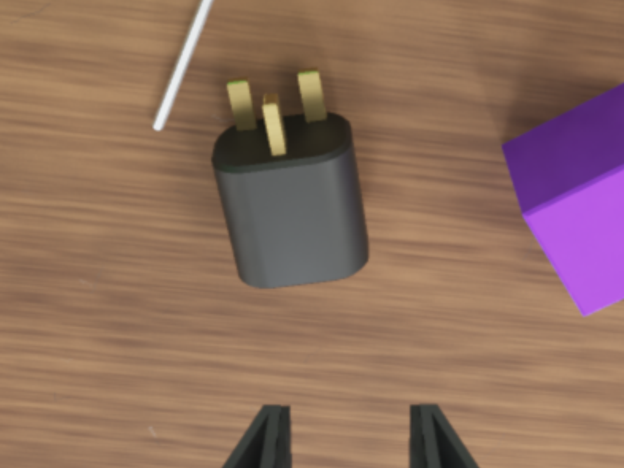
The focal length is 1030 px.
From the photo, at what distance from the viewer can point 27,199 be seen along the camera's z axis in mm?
351

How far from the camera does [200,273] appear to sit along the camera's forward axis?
36.7 centimetres

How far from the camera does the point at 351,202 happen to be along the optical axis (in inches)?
12.46

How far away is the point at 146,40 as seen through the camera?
31.9cm

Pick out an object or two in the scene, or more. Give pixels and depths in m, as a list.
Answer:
- charger (291, 189): 0.309 m
- cube (605, 200): 0.296 m

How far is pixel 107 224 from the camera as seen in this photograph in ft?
1.17

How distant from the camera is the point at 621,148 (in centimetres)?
29.7

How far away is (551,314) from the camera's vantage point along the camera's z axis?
0.38 m

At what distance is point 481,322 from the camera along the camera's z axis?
1.240 feet
